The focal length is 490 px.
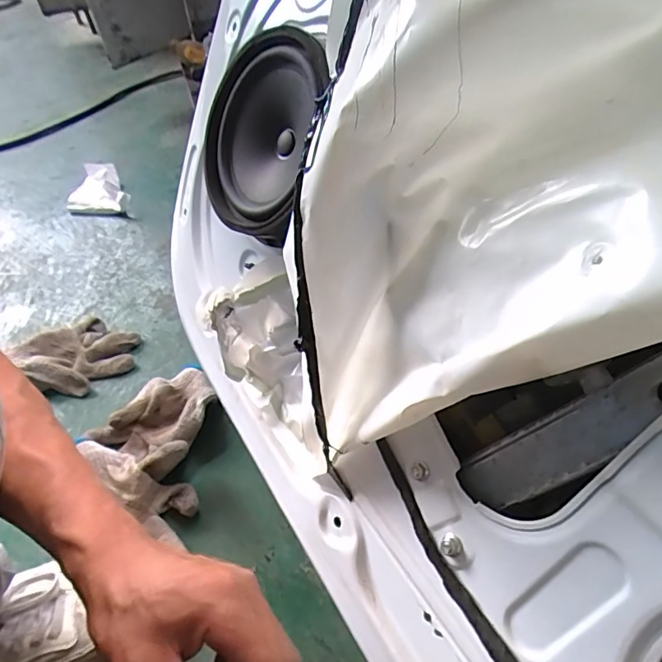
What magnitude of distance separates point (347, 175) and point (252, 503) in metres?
0.41

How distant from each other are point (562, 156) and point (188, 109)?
142.1 cm

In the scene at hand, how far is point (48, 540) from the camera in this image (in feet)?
1.00

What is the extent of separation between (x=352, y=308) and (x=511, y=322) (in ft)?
0.35

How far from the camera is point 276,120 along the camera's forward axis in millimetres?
455

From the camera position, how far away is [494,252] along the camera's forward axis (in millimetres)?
257

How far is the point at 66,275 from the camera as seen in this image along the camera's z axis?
903mm

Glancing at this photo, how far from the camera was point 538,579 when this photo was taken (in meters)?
0.28

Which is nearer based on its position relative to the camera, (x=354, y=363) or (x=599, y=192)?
(x=599, y=192)

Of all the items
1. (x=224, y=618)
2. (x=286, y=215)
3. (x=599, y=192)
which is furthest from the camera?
(x=286, y=215)

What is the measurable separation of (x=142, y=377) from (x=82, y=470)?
390 mm

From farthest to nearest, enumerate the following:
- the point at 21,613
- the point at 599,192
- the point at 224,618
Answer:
the point at 21,613 > the point at 224,618 > the point at 599,192

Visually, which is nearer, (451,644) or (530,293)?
(530,293)

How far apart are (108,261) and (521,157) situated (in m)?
0.84

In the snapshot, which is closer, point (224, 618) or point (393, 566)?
point (224, 618)

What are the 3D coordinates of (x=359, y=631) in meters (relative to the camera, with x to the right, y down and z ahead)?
(0.021, 0.216, 0.351)

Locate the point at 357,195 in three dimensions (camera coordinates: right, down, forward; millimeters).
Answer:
(16, -81, 293)

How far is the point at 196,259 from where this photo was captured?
0.58 metres

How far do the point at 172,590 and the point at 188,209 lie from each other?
44.4 centimetres

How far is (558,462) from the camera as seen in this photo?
0.29 m

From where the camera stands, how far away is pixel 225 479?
0.58 m

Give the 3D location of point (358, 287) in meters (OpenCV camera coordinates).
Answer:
(0.017, -0.028, 0.314)

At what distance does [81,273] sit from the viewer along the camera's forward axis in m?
0.91
